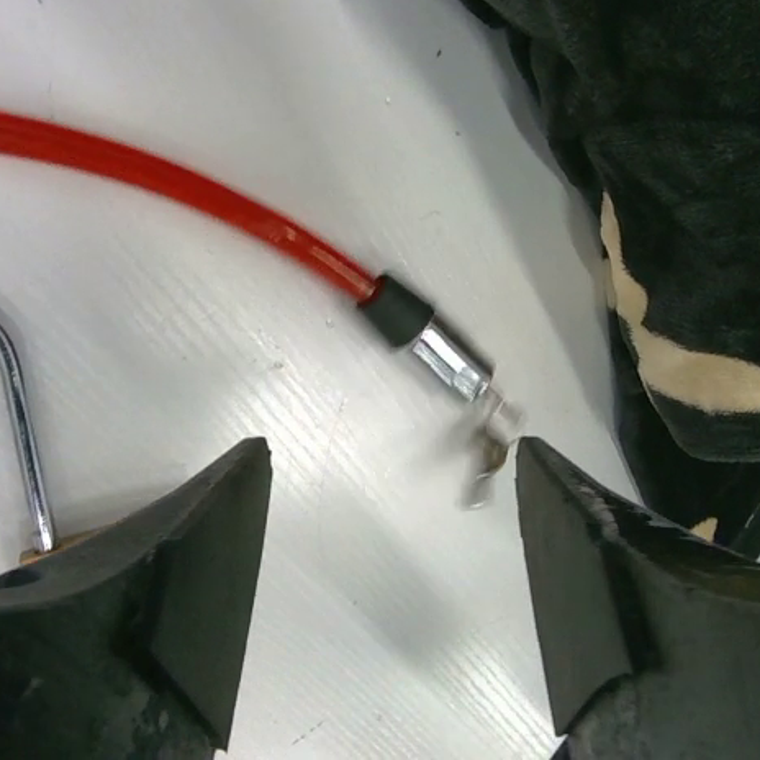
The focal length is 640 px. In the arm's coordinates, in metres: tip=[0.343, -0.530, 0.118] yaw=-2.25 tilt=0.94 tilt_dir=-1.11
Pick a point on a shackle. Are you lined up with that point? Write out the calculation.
Shackle: pixel (7, 384)
Where the gripper would land if lowered vertically: (260, 407)
Gap right in the picture ≈ -0.080 m
Gap up in the picture ≈ 0.013 m
Picture right, in the arm's axes = (cos(yaw), sin(yaw)) = (cos(-2.25), sin(-2.25)) = (-0.628, -0.778)
Picture up, in the arm's axes = (-sin(yaw), cos(yaw)) = (0.778, -0.628)
Move = gap right · picture right + gap up · picture up = -0.080 · (-0.628, -0.778) + 0.013 · (0.778, -0.628) = (0.060, 0.054) m
Target = tip + move = (0.343, -0.530) + (0.060, 0.054) = (0.403, -0.476) m
Length of the move = √(0.060² + 0.054²) = 0.081 m
Lined up (within 0.02 m)? 0.081 ≥ 0.02, so no
